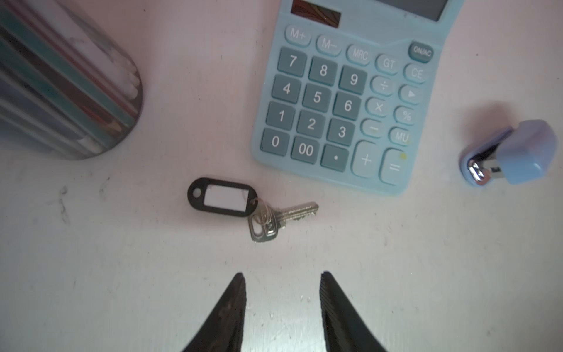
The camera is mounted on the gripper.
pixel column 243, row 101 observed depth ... 5.9 in
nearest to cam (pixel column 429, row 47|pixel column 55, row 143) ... pixel column 55, row 143
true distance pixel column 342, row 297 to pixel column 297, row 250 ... 2.9 in
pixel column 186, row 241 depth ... 5.5 in
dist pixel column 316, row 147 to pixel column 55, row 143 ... 5.9 in
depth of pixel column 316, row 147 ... 5.4 in
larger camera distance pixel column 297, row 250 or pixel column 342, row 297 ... pixel column 297, row 250
